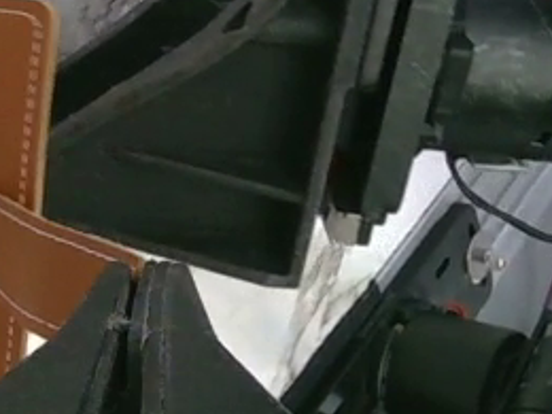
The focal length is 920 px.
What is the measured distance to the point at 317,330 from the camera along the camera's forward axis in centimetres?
44.4

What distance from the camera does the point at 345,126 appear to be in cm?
22.5

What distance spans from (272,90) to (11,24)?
0.203 ft

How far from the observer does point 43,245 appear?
0.175 m

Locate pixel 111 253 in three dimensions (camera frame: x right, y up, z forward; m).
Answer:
(-0.030, -0.008, 0.165)

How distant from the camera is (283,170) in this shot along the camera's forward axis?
0.223 m

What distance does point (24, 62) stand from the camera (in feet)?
0.632

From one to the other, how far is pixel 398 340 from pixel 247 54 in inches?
11.04

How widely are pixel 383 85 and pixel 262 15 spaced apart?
3.6 cm

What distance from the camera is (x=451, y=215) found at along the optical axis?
1.717 feet

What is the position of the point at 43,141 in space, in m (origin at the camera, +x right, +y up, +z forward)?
(-0.051, 0.014, 0.198)

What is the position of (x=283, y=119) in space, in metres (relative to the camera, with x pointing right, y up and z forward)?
(0.001, 0.021, 0.218)

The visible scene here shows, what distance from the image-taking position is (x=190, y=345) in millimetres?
104

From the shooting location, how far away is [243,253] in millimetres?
228

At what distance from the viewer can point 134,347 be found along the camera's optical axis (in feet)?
0.353
